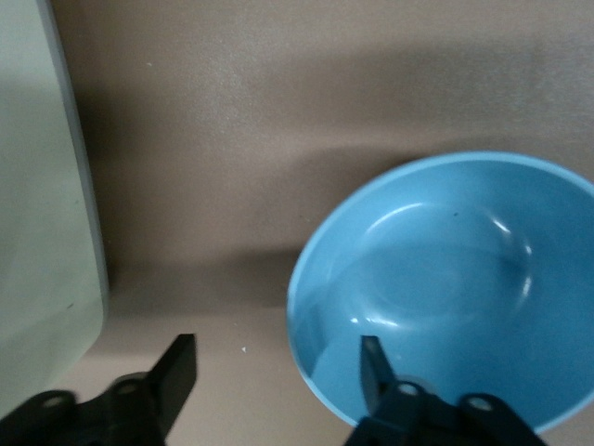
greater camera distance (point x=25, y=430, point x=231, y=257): point x=231, y=257
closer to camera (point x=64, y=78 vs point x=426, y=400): point x=426, y=400
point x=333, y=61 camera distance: 0.159 m
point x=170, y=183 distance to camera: 0.183 m
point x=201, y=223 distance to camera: 0.188 m
